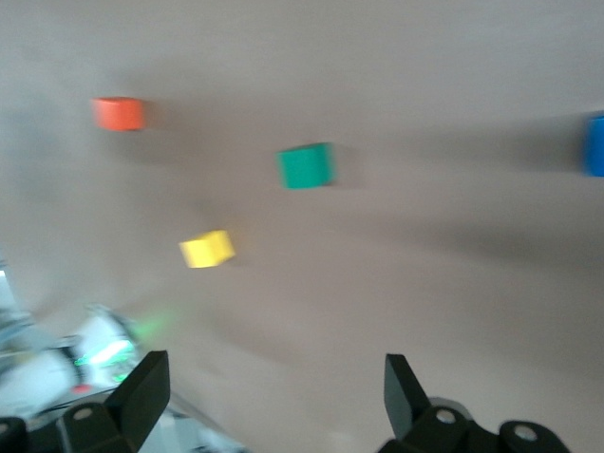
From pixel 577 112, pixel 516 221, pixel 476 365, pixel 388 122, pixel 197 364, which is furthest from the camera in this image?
pixel 197 364

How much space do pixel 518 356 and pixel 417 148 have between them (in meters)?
0.28

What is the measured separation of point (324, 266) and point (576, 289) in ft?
1.02

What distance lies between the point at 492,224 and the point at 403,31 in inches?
9.13

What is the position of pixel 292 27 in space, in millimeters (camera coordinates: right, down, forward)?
(-12, -249, 456)

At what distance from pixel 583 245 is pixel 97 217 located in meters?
0.94

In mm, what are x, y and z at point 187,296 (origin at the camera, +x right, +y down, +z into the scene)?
(-247, 152, 794)

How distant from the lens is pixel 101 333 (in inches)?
38.10

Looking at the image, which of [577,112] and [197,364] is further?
[197,364]

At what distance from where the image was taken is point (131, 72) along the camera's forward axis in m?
0.65

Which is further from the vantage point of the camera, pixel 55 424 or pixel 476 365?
pixel 476 365

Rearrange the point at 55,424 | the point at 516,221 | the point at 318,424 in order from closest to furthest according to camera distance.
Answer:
1. the point at 55,424
2. the point at 516,221
3. the point at 318,424

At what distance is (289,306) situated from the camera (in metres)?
0.63

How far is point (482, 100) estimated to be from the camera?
37.2cm

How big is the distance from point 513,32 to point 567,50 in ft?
0.16

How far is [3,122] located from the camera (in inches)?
39.04

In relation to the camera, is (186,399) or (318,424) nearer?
(318,424)

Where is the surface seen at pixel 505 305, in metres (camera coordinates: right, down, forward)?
(0.241, 0.093, 0.430)

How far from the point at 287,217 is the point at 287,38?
0.25 metres

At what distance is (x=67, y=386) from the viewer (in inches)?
34.35

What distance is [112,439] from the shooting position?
0.317 feet

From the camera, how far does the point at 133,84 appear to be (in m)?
0.65

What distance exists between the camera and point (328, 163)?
1.596ft
